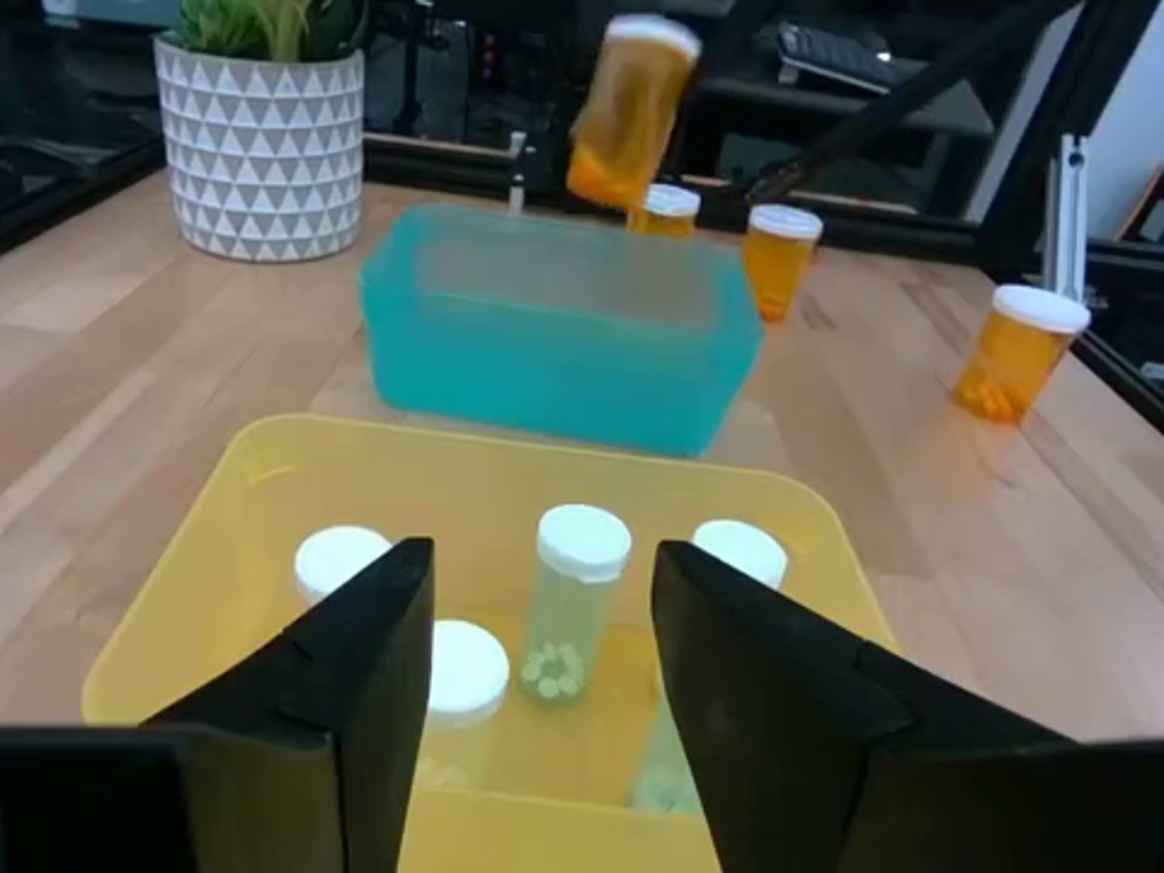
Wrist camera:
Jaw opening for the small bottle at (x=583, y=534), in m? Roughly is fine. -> Maybe 0.02 m.
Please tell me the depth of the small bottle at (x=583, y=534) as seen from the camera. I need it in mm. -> It's about 227 mm away.
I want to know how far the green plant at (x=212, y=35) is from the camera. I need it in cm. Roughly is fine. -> 47 cm.
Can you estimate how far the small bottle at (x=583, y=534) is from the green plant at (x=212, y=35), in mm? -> Approximately 411 mm.
